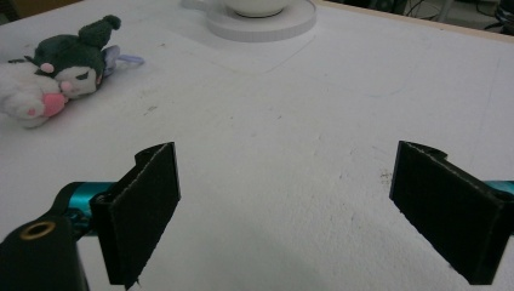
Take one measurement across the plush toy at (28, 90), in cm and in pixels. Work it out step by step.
Physical size ≈ 4.1 cm
Edge pixels: (14, 118), (37, 75)
Apparent size = sqrt((37 - 14)^2 + (118 - 75)^2) = 49 px
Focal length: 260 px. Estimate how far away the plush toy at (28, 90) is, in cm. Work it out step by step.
Distance from the camera = focal length * physical size / apparent size = 260 * 4.1 / 49 = 21.8 cm
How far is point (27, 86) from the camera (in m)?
0.223
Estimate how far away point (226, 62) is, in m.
0.312
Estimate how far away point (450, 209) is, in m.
0.074
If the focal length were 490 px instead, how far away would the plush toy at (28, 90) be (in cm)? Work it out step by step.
Distance from the camera = focal length * physical size / apparent size = 490 * 4.1 / 49 = 41.0 cm
